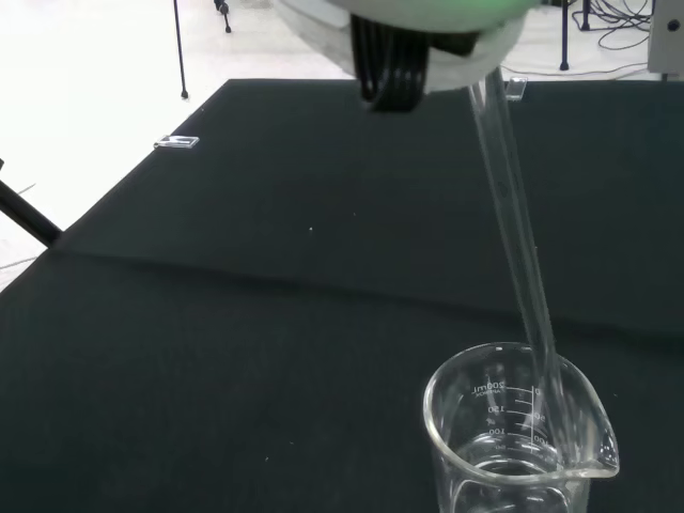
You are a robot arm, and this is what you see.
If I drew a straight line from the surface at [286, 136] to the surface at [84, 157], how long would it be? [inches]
roughly 75.3 inches
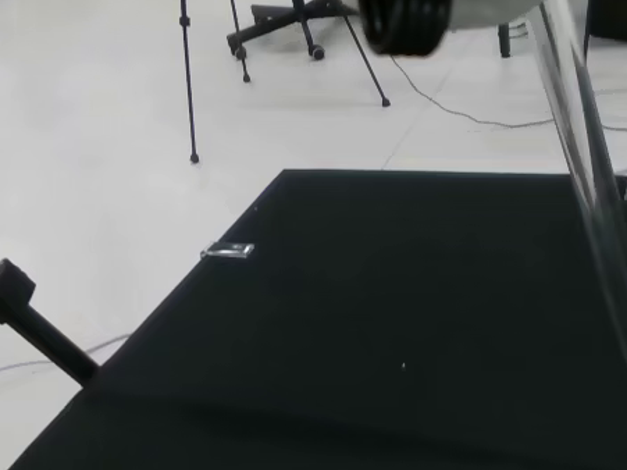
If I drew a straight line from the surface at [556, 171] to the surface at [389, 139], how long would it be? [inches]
roughly 22.0 inches
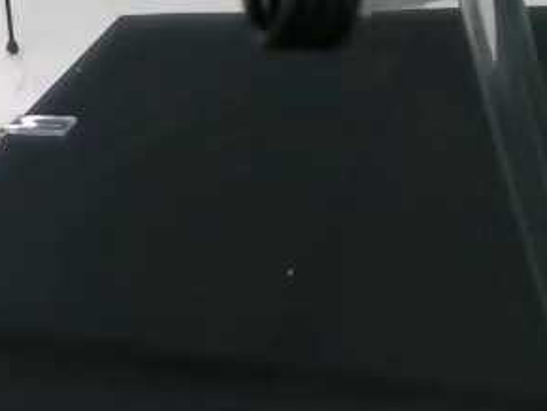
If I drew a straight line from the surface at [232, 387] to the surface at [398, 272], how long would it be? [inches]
roughly 3.9 inches
